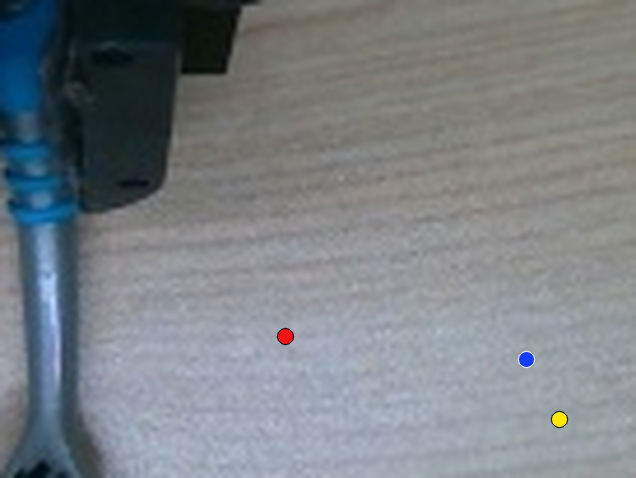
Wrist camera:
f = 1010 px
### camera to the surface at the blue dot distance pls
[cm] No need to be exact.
12 centimetres or so.

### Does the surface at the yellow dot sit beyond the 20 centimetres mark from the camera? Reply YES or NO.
NO

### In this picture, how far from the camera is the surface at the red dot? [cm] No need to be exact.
Approximately 12 centimetres.

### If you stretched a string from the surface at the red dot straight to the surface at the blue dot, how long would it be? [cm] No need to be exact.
Roughly 3 centimetres in a straight line.

